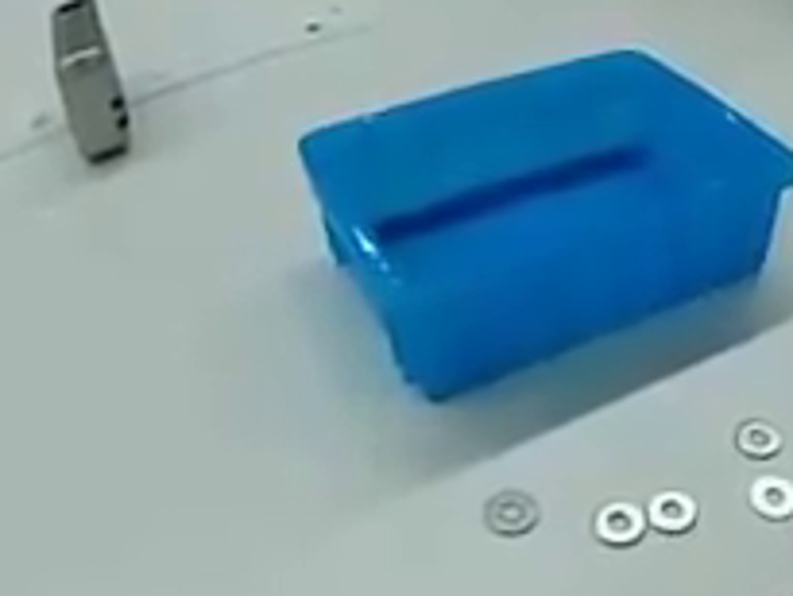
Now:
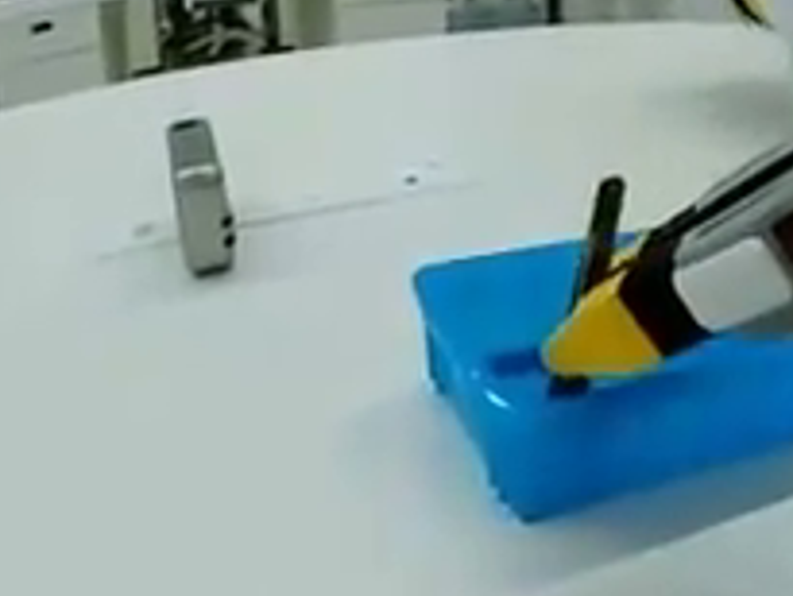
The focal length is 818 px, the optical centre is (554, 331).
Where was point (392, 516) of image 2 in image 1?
[299, 407]
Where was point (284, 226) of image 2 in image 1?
[183, 93]
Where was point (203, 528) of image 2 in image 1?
[111, 443]
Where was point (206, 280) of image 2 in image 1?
[106, 165]
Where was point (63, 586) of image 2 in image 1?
out of view
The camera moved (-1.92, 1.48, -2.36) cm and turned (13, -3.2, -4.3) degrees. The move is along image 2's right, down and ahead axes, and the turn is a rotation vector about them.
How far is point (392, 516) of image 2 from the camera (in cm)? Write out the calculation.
Same point in image 1: (299, 407)
Lens distortion: too large to triangulate
Depth ≈ 29.9 cm
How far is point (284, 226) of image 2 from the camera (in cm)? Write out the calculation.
Same point in image 1: (183, 93)
Lens distortion: too large to triangulate
Depth ≈ 52.0 cm
